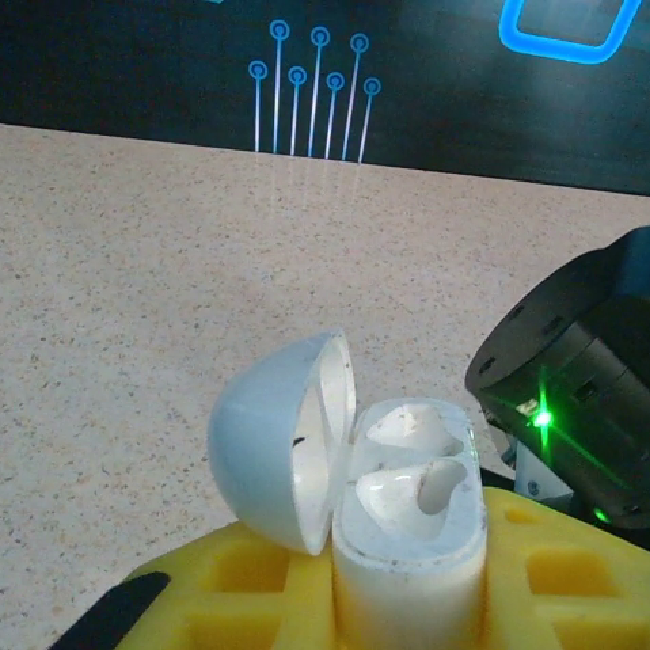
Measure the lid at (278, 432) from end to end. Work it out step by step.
Physical size ≈ 2.8 cm
Endpoints: (256, 531), (300, 341)
Size in the image = √((300 − 256)² + (531 − 341)²) = 195 px
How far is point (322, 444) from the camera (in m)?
0.075
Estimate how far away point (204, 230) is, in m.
0.465
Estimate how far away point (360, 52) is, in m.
0.504
